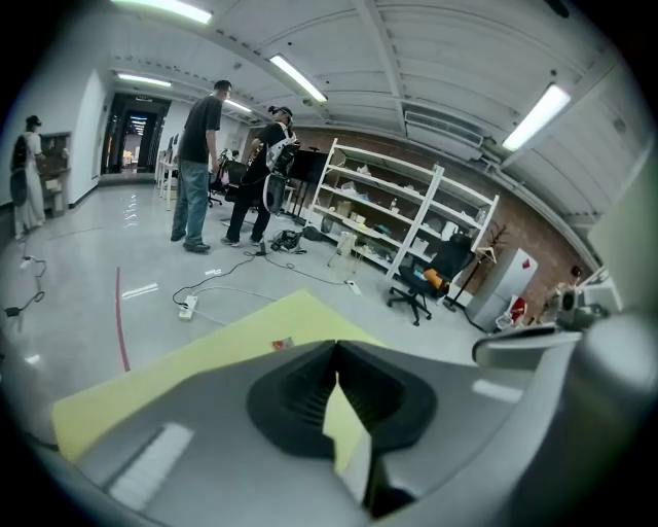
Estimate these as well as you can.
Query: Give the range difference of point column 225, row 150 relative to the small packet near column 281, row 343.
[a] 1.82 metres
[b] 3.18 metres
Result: [a] 1.82 metres
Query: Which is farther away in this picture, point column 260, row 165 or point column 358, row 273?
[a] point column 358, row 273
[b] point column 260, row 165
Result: [a] point column 358, row 273
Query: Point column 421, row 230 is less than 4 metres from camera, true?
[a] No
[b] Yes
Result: [b] Yes
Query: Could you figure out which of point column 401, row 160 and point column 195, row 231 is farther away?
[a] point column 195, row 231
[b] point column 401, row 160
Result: [b] point column 401, row 160
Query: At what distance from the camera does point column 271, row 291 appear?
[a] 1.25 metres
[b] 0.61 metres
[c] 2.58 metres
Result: [a] 1.25 metres
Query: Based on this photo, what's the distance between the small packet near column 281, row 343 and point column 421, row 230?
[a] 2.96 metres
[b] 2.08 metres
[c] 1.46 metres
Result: [a] 2.96 metres
